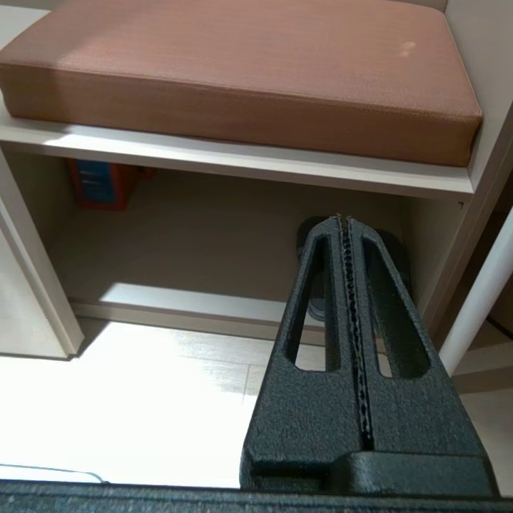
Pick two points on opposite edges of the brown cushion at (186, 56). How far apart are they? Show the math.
Real size ≈ 67.5 cm
Edge pixels: (16, 38), (472, 88)
Size in pixels = √((472 - 16)² + (88 - 38)²) = 459 px
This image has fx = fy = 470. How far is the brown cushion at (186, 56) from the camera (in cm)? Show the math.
Depth = focal length × real size / size in pixels = 470 × 67.5 / 459 = 69.1 cm
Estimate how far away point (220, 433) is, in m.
0.827
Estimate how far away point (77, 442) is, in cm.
79.2
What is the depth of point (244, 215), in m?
1.121
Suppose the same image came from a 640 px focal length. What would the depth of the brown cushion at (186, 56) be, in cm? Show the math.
Depth = focal length × real size / size in pixels = 640 × 67.5 / 459 = 94.1 cm
